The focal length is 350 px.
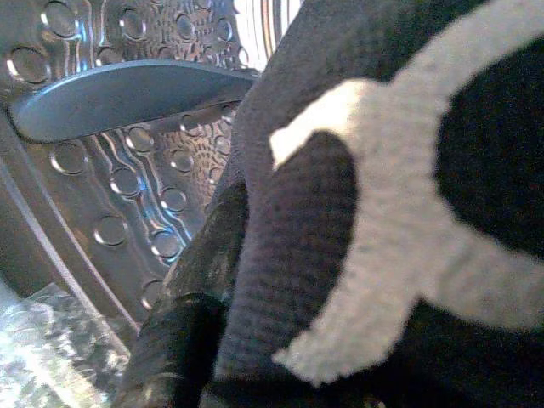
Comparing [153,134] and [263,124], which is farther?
[153,134]

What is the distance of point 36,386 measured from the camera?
0.410 ft

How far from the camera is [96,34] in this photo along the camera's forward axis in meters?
0.28

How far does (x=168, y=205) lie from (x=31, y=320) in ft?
0.56

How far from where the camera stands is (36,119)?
0.721ft

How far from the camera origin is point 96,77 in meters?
0.23

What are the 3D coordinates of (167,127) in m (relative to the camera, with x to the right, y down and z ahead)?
(-0.102, -0.071, 0.340)

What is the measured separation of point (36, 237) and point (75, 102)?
0.10 m

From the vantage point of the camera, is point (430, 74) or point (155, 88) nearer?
point (430, 74)

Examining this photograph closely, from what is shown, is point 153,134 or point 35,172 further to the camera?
point 153,134

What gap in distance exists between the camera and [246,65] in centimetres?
45.9

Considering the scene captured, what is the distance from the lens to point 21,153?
0.717 ft

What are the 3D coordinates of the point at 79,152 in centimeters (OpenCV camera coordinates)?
(-14.5, -3.5, 26.1)

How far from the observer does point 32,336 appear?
13.8cm

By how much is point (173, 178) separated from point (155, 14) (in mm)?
157

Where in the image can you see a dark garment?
(476, 152)

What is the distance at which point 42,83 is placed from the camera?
241 millimetres

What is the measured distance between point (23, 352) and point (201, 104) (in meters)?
0.27
